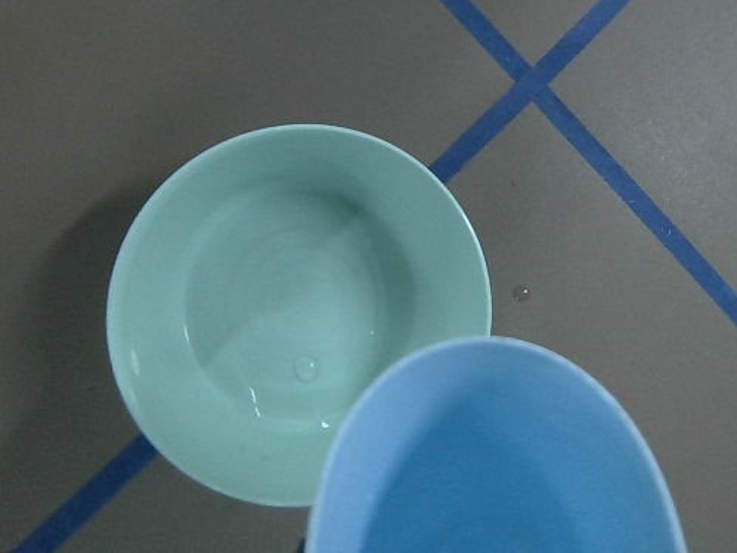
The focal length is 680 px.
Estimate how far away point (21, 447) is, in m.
0.233
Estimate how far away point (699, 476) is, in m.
0.285
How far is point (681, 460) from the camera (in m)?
0.284
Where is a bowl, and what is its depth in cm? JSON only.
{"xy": [302, 256], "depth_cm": 25.5}
